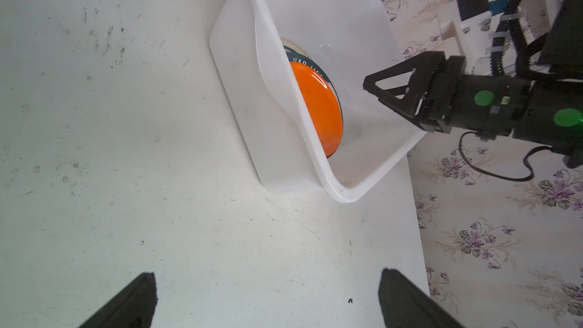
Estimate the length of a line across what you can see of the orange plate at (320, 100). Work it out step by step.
Real size ≈ 13.7 cm
Edge pixels: (307, 66), (338, 145)
Size in pixels = √((338 − 307)² + (145 − 66)²) = 85 px
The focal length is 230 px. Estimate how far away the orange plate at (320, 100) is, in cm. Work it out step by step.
Distance from the camera = focal length × real size ÷ size in pixels = 230 × 13.7 ÷ 85 = 37.1 cm
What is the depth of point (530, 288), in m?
0.556
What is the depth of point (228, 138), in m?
0.347
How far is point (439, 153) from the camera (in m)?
0.768
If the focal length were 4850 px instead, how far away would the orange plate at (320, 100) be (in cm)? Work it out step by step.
Distance from the camera = focal length × real size ÷ size in pixels = 4850 × 13.7 ÷ 85 = 781.7 cm
